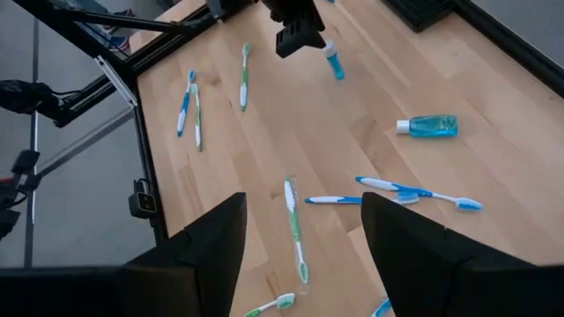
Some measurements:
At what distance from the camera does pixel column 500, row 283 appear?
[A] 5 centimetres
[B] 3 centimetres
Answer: [A] 5 centimetres
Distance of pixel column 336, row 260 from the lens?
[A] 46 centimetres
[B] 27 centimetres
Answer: [A] 46 centimetres
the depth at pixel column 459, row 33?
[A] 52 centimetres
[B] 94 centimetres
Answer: [A] 52 centimetres
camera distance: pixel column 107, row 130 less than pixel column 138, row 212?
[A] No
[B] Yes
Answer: [A] No
